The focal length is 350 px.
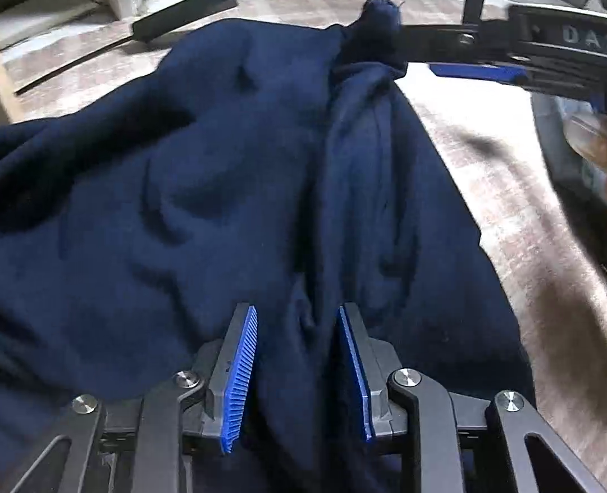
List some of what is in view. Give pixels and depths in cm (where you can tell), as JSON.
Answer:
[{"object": "navy garment", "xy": [123, 200], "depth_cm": 13.1}, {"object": "power strip", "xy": [185, 12]}, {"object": "pink plaid bed cover", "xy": [482, 155], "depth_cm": 21.5}]

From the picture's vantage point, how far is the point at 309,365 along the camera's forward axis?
11.7 cm

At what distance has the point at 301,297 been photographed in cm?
12.8

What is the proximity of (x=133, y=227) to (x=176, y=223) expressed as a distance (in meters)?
0.019

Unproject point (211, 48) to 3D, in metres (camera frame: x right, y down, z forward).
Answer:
(-0.043, -0.092, 0.137)

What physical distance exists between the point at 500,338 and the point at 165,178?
0.155 metres

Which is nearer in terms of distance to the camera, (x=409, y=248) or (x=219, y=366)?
(x=219, y=366)

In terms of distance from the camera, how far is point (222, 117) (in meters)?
0.142

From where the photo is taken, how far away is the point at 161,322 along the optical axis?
0.120 m

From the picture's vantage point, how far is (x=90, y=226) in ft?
0.413

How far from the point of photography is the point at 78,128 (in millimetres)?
118

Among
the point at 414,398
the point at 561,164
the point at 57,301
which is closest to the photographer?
the point at 414,398

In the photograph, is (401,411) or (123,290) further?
(123,290)

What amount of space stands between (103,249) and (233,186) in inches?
2.37

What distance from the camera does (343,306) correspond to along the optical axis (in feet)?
0.380

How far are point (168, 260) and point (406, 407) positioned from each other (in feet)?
0.319

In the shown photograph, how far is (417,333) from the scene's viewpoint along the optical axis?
130 mm

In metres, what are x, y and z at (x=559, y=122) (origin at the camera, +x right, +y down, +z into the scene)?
(0.204, -0.094, 0.205)
